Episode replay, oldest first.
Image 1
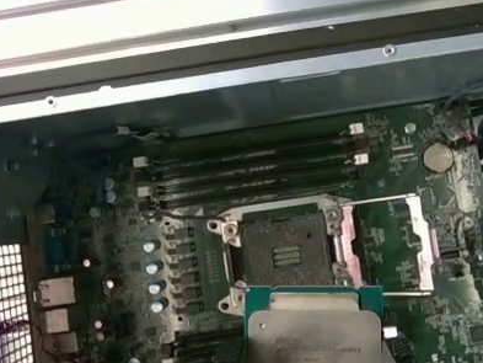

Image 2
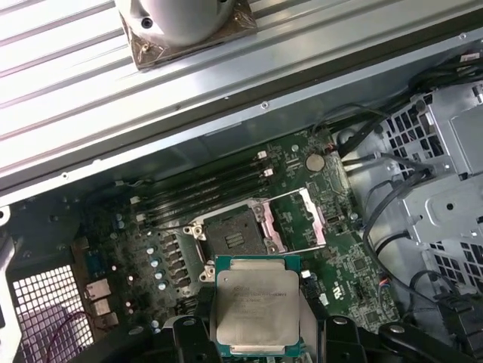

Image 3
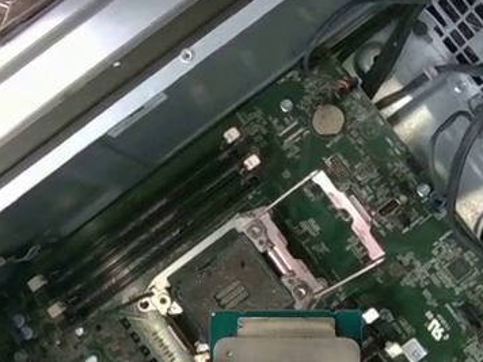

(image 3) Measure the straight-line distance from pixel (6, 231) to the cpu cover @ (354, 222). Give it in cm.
~19.6 centimeters
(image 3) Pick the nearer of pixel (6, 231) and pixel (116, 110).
Pixel (116, 110)
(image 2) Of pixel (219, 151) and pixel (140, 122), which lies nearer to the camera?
Pixel (219, 151)
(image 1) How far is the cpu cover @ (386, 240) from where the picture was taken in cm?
~33.0 centimeters
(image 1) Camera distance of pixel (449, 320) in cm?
~32.3 centimeters
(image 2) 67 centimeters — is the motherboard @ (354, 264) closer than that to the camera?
Yes
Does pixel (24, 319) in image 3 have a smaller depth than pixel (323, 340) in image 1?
No
